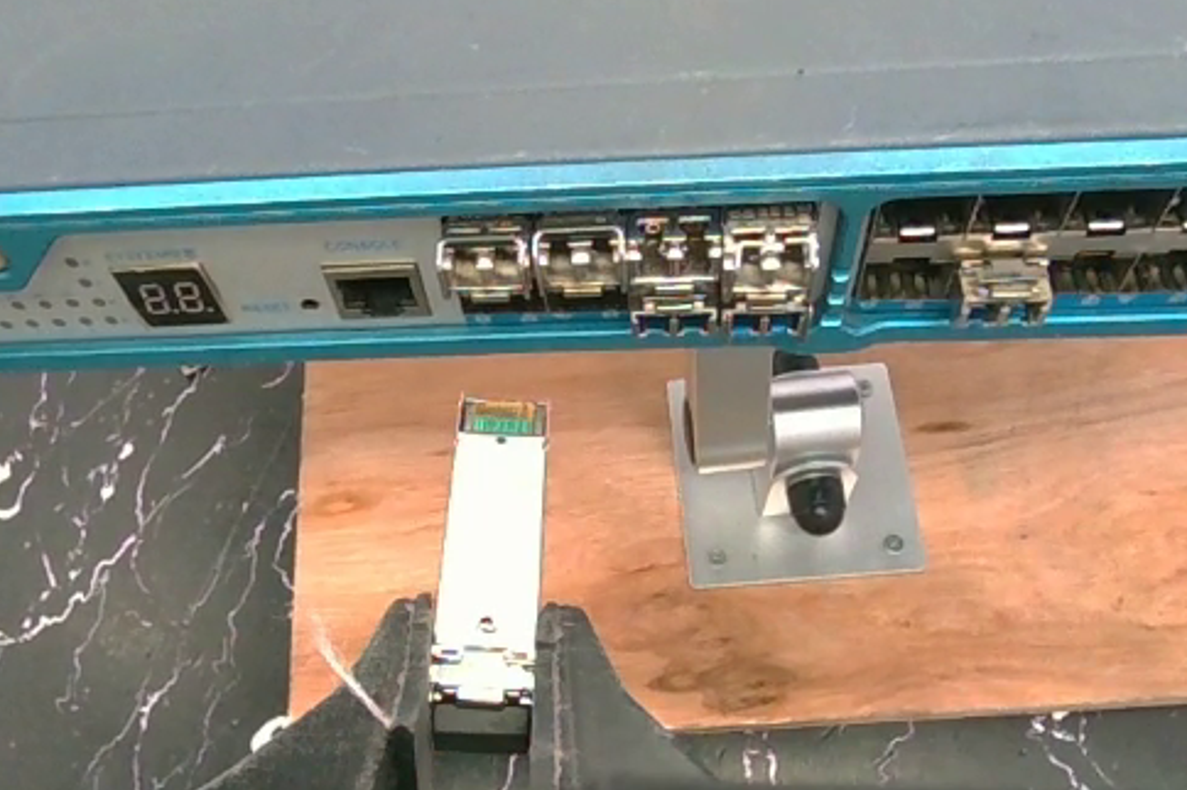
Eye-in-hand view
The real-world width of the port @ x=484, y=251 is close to 1.4 centimeters.
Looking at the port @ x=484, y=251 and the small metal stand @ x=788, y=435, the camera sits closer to the port.
